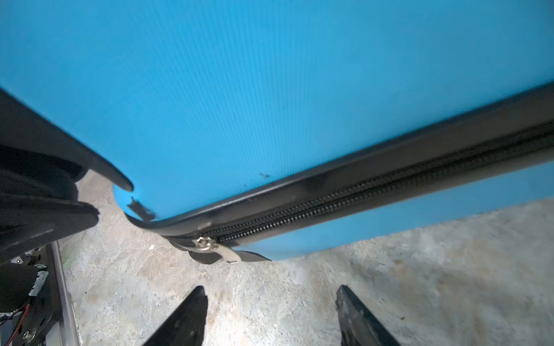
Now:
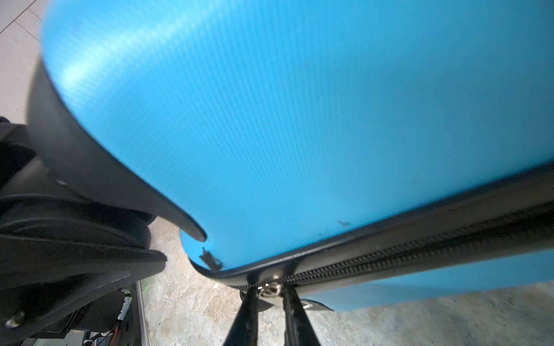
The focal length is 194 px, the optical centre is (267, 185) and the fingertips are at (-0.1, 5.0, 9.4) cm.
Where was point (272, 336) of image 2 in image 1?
[206, 281]
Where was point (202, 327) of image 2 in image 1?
[136, 287]
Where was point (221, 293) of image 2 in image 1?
[157, 252]
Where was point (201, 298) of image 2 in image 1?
[135, 261]
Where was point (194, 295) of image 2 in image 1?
[127, 259]
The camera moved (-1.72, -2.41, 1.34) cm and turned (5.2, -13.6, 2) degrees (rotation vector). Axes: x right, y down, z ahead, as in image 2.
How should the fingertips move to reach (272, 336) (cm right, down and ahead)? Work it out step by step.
Match in image 1: (206, 281)
Lens distortion: small, but non-square pixels can throw off triangulation
Depth by eye ≈ 19.5 cm
Right of the camera ≈ 0.6 cm
Down from the camera ≈ 14.1 cm
Offset = (right, down, depth) - fingertips = (0.6, 14.1, 19.5) - (-0.1, 5.0, 9.4) = (0.7, 9.1, 10.1) cm
Would closing now pinch that exact spot? no
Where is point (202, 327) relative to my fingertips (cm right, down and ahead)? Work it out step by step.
Match in image 1: (136, 287)
Lens distortion: small, but non-square pixels can throw off triangulation
Depth by eye ≈ 25.4 cm
Right of the camera ≈ -8.4 cm
Down from the camera ≈ 17.3 cm
Offset = (right, down, depth) - fingertips = (-8.4, 17.3, 25.4) - (-0.1, 5.0, 9.4) = (-8.3, 12.3, 16.0) cm
Would closing now pinch that exact spot? no
